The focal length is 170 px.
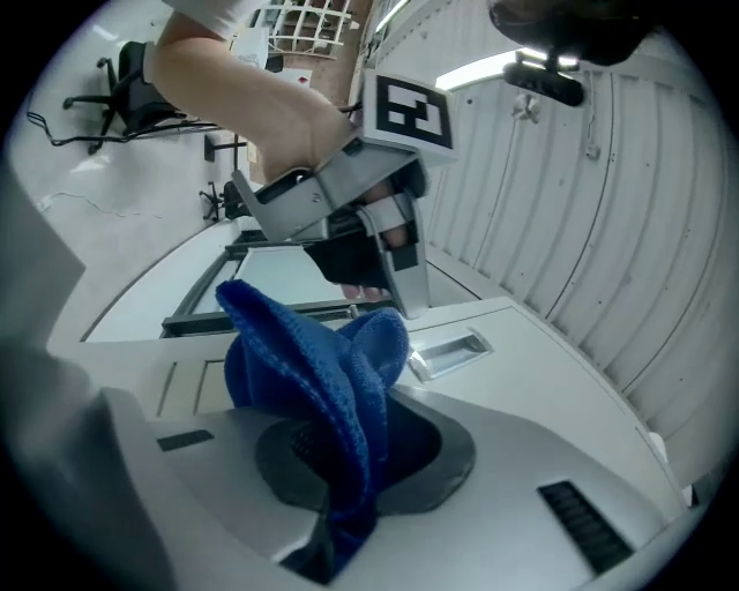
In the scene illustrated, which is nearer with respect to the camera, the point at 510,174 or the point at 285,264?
the point at 510,174

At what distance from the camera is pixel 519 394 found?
13.3 cm

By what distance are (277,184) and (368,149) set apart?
6.5 cm

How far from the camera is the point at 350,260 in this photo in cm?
15.2

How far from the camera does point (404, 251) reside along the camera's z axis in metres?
0.118

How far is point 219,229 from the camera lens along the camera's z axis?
196.0 cm

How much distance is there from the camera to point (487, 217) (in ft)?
4.001

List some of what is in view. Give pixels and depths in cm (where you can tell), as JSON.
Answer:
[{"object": "cloth", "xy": [319, 345]}, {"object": "recessed plate", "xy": [452, 353], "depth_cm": 16.2}]

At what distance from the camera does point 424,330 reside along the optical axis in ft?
0.610

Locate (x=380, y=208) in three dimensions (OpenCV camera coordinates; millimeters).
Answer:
(7, -59, 110)

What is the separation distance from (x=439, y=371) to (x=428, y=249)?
1879mm

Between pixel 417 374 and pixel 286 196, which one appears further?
pixel 417 374

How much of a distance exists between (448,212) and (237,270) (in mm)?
2592

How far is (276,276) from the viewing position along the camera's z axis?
70.90 inches

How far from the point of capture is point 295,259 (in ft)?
7.335

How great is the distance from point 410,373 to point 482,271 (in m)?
1.555

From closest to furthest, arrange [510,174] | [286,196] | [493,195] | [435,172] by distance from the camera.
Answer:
[286,196] → [510,174] → [493,195] → [435,172]

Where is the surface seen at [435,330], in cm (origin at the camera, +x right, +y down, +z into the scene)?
(7.3, 3.9, 18.8)
